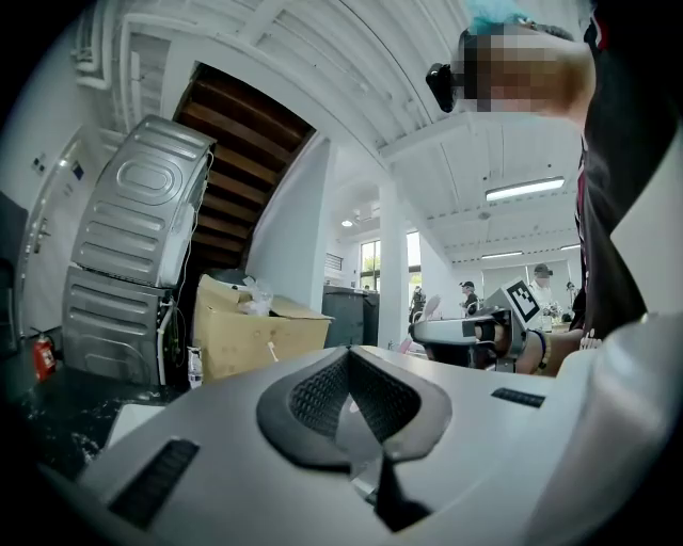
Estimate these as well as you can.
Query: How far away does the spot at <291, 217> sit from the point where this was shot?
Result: 1.47 metres.
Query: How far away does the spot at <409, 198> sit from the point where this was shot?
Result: 2.23 metres.
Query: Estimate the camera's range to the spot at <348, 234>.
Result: Looks like 4.28 metres.
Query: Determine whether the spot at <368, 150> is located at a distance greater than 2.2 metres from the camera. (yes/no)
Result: No
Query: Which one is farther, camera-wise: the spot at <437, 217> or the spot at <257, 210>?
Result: The spot at <437, 217> is farther.
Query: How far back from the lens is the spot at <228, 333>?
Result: Somewhere near 0.47 metres.
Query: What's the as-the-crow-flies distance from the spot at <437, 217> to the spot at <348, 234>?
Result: 2.23 metres
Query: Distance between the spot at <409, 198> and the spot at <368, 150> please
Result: Close to 1.13 metres.
